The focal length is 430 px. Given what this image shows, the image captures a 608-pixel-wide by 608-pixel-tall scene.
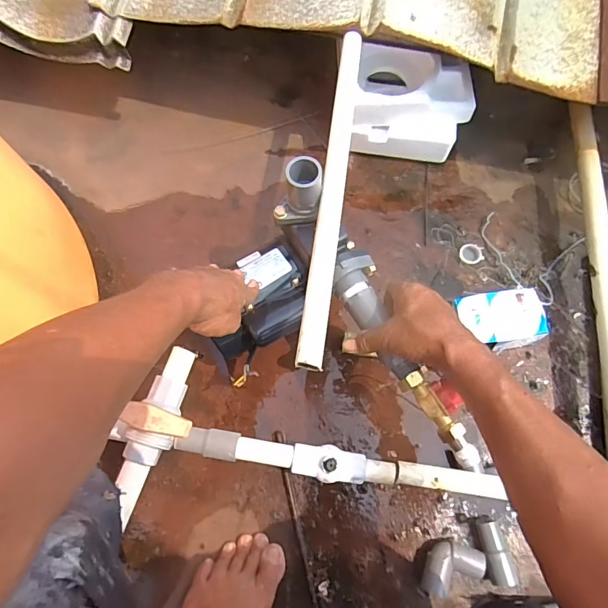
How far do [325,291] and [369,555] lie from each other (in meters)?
0.377

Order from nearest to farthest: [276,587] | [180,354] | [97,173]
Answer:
1. [180,354]
2. [276,587]
3. [97,173]

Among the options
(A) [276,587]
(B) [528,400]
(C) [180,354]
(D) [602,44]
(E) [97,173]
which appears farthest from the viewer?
(E) [97,173]

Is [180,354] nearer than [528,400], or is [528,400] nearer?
[528,400]

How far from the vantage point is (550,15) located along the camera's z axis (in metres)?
0.650

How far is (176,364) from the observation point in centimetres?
47.4

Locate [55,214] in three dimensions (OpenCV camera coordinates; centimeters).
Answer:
(-34.7, -12.5, 59.8)

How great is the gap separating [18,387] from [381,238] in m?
0.614

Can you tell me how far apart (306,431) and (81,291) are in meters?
0.380

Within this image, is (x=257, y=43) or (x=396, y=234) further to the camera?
(x=257, y=43)

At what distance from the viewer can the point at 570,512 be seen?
291mm

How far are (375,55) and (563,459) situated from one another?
701 mm

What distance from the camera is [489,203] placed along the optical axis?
76.0 centimetres

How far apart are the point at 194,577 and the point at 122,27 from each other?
81.9cm

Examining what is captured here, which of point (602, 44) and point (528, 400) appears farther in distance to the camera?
point (602, 44)

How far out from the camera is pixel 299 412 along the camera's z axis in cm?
64.0

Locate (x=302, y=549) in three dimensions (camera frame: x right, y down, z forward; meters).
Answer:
(-0.002, 0.332, 0.578)

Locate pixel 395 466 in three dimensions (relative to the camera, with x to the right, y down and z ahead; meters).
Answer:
(0.113, 0.199, 0.524)

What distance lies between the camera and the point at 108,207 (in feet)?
2.490

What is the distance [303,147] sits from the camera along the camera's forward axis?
0.803 m

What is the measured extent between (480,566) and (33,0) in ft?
3.497

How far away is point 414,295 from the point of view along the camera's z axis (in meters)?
0.458

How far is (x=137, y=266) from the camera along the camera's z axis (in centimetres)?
72.9
